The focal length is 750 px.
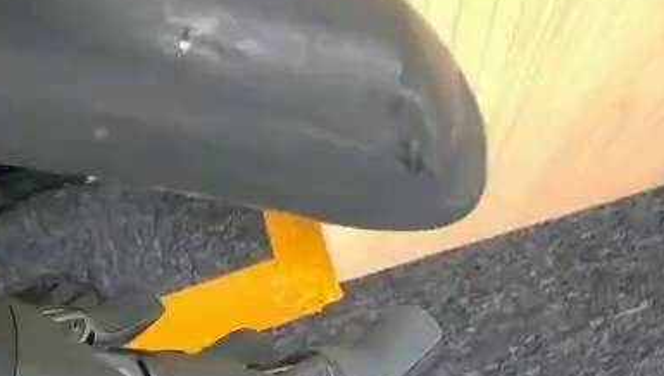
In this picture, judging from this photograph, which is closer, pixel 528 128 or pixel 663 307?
pixel 528 128

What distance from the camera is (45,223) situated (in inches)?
31.03

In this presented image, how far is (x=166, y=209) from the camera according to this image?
0.797 metres

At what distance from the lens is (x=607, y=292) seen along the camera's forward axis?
756 millimetres

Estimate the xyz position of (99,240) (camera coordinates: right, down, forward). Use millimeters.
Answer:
(-251, 57, 784)

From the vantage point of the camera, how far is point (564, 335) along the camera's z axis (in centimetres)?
74.5

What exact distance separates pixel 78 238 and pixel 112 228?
39 mm

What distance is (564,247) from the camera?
76.8 cm

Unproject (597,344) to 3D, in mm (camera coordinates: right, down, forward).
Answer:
(246, 146, 743)

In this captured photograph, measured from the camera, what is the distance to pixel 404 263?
764mm

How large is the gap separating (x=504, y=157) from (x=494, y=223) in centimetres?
21.7

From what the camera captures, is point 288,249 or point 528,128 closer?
point 528,128

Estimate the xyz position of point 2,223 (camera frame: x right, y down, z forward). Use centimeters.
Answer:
(-36.2, 4.0, 78.7)

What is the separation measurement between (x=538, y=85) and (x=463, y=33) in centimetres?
10.3

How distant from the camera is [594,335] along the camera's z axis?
0.745m

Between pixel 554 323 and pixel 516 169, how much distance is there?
0.258 meters

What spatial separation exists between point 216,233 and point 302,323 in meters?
0.131

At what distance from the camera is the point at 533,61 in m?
0.358

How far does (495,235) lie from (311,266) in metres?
0.187

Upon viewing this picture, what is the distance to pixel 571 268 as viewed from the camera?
763 millimetres
